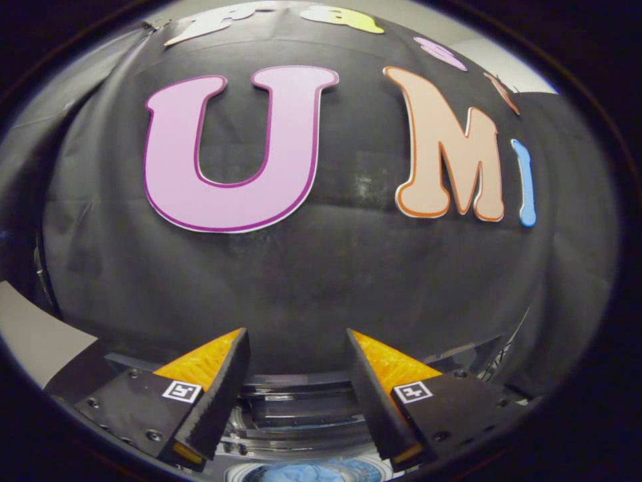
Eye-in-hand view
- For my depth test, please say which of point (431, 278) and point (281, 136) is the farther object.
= point (431, 278)
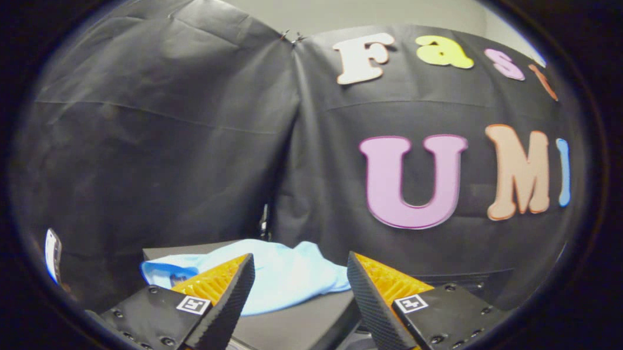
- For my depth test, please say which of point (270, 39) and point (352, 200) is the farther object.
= point (270, 39)
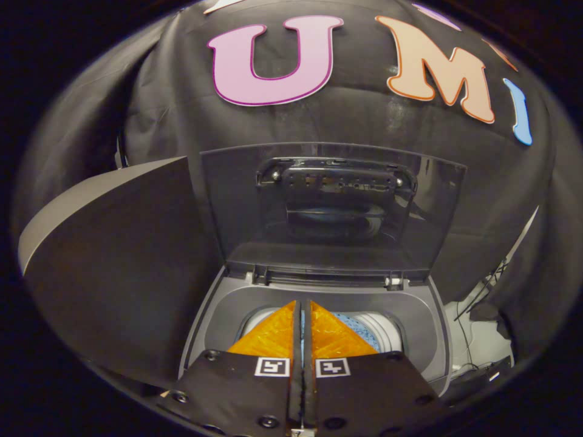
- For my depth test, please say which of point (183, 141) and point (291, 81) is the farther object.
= point (183, 141)
